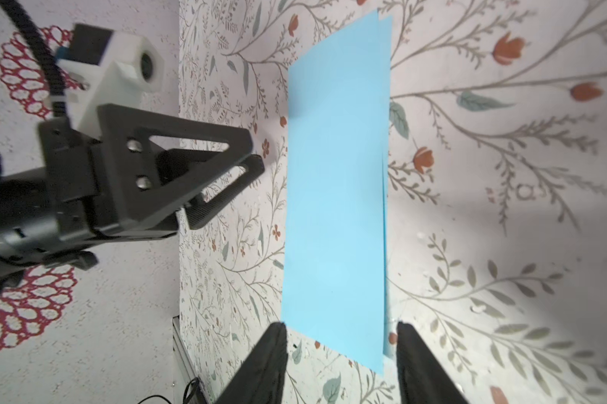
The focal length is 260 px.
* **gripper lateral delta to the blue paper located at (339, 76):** Right 1 mm
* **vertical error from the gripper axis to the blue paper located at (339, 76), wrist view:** Up 75 mm
